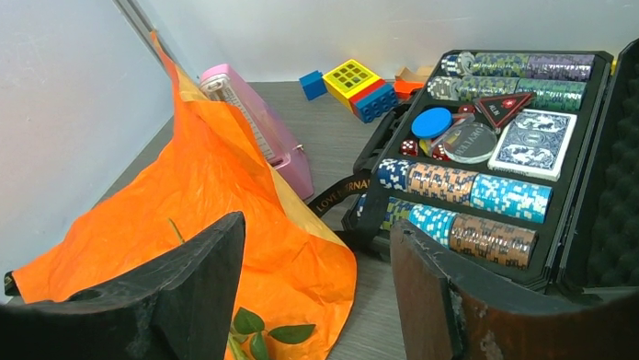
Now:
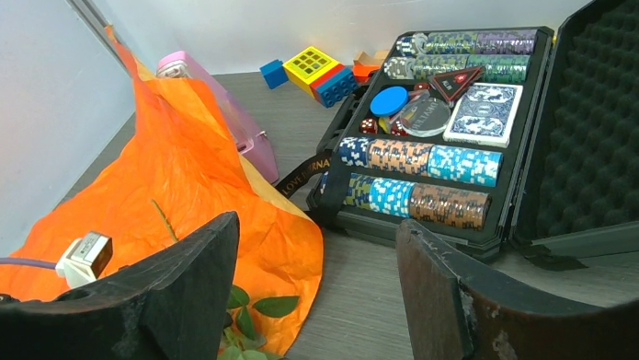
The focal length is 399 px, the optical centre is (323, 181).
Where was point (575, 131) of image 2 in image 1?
[634, 169]
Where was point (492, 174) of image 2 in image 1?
[540, 210]
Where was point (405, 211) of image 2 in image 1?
[445, 242]
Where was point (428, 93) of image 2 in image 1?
[474, 117]
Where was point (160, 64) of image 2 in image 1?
[203, 77]
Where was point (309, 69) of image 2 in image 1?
[349, 83]
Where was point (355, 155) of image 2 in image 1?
[394, 178]
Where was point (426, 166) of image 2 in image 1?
[468, 195]
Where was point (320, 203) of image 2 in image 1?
[356, 225]
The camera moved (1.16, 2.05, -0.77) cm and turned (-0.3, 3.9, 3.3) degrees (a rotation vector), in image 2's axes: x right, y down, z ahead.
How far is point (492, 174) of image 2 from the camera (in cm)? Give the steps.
Match in image 1: (540, 210)
Lens distortion: small
Corrected for the turn = (540, 210) rotated by (0.3, -3.9, -3.3) degrees = (507, 196)
Parallax in y = 196 - 174 = 22 px
Pixels from centre = 196 - 181 = 15 px
Depth = (focal length * move down - pixels from centre * move ahead) / parallax = (399 * 2.05 - 15 * (-0.77)) / 22 = (817.95 - (-11.55)) / 22 = 829.5 / 22 = 37.7 cm
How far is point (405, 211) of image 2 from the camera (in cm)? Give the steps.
Match in image 1: (445, 242)
Lens distortion: small
Corrected for the turn = (445, 242) rotated by (0.3, -3.9, -3.3) degrees = (419, 233)
Parallax in y = 233 - 211 = 22 px
Pixels from centre = 233 - 181 = 52 px
Depth = (focal length * move down - pixels from centre * move ahead) / parallax = (399 * 2.05 - 52 * (-0.77)) / 22 = (817.95 - (-40.04)) / 22 = 857.99 / 22 = 39.0 cm
